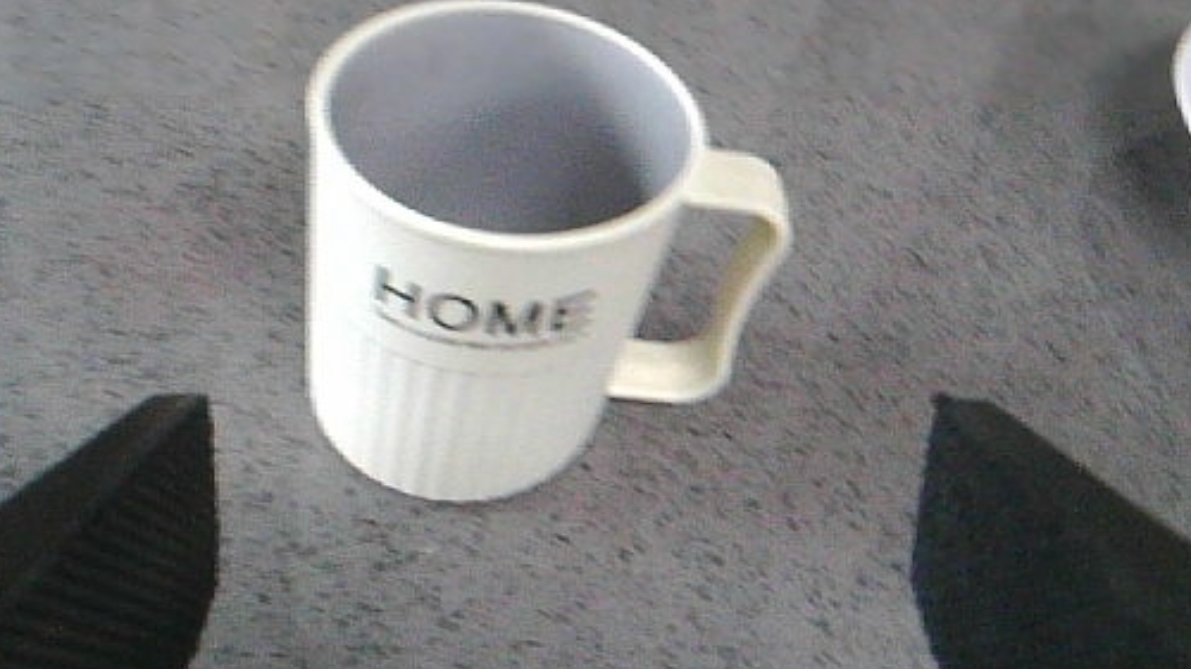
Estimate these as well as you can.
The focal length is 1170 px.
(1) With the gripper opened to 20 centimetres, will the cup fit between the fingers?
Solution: Yes.
